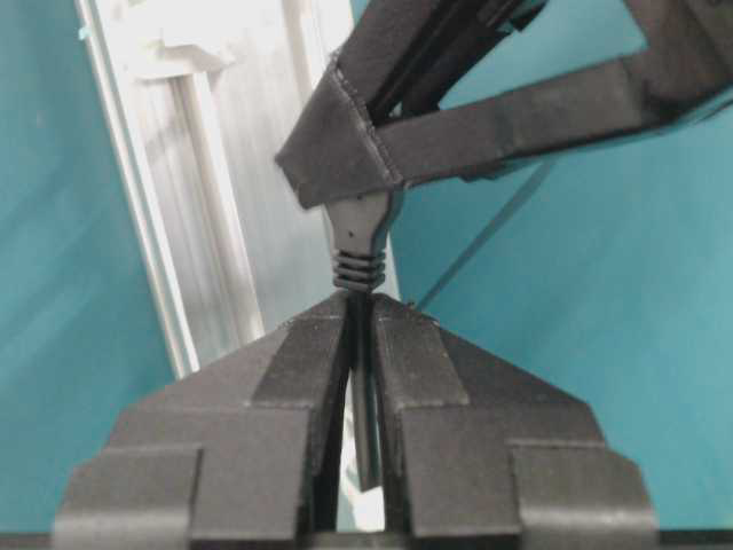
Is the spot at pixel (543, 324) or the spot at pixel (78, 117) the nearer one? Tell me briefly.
The spot at pixel (78, 117) is closer to the camera.
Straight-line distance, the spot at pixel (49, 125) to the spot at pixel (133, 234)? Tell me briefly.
approx 3.3 centimetres
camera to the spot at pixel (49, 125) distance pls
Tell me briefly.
Close to 18.0 centimetres.
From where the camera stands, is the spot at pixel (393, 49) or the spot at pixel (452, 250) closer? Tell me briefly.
The spot at pixel (393, 49) sits closer.
